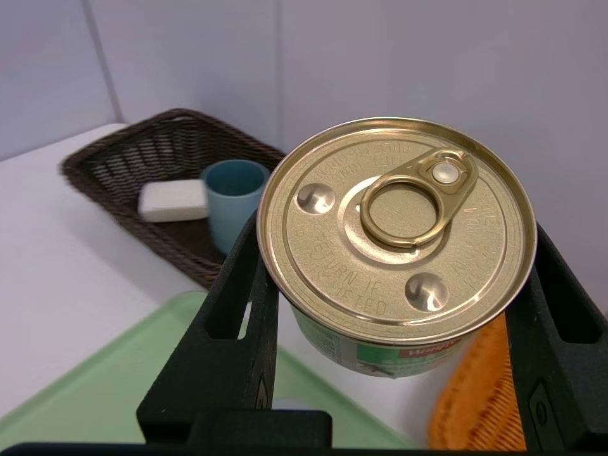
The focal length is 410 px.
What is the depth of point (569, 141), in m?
0.332
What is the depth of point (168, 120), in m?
0.572
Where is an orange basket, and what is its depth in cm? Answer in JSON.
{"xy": [474, 425], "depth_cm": 37.8}
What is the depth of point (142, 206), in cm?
52.3
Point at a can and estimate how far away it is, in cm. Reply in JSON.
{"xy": [398, 230], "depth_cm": 9.7}
